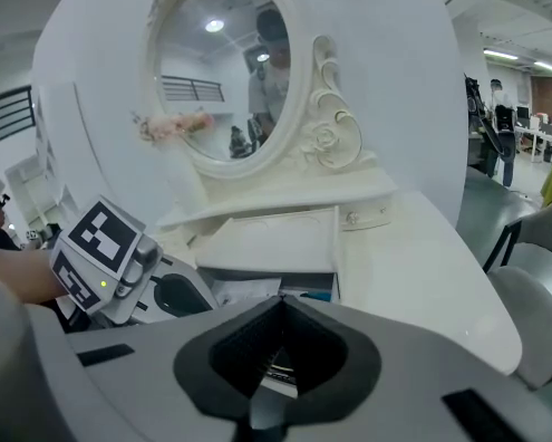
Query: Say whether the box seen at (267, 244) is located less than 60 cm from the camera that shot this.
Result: Yes
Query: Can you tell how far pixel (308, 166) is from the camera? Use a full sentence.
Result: Seen from the camera, pixel (308, 166) lies at a depth of 41.2 cm.
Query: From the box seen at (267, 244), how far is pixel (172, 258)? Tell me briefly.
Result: Straight-line distance, the box seen at (267, 244) to pixel (172, 258): 14.0 cm.
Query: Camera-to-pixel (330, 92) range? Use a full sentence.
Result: Measured from the camera, pixel (330, 92) is 29.6 cm away.
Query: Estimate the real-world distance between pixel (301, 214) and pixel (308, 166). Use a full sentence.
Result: The segment joining pixel (301, 214) and pixel (308, 166) has a length of 16.4 cm.
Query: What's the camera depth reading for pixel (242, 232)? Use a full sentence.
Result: The camera depth at pixel (242, 232) is 32.8 cm.
